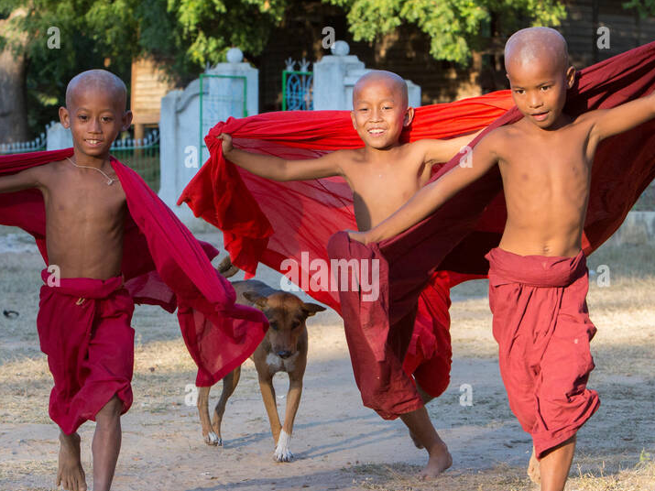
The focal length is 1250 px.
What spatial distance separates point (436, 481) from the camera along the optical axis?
244 inches

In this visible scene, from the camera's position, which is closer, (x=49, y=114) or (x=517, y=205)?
(x=517, y=205)

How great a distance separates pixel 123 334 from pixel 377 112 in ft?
5.17

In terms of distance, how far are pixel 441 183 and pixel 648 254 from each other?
13.0 m

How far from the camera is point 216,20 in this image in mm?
25345

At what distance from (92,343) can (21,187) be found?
0.76 meters

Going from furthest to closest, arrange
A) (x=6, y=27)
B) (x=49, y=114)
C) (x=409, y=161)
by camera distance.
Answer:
(x=49, y=114) → (x=6, y=27) → (x=409, y=161)

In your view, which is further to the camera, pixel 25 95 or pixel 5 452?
pixel 25 95

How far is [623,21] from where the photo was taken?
30.4 m

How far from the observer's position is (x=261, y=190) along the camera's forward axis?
6737 millimetres

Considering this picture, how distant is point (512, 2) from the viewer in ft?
80.6

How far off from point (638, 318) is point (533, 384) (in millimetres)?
7096

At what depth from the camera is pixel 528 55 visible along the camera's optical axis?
5107 mm

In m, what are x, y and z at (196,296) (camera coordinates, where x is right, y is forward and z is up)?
(-0.59, 5.66, -0.23)

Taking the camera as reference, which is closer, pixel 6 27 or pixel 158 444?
pixel 158 444

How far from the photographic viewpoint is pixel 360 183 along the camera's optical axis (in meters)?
6.01

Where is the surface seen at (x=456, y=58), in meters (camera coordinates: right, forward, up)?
(2.47, 24.20, 3.57)

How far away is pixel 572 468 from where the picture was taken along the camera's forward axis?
252 inches

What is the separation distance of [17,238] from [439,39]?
8935mm

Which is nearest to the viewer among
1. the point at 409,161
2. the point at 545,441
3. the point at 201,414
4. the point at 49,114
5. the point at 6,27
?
the point at 545,441

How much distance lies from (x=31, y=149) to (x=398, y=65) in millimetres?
9191

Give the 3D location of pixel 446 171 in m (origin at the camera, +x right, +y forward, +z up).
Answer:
(0.51, 5.42, 0.32)

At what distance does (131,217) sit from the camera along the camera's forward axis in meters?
5.66
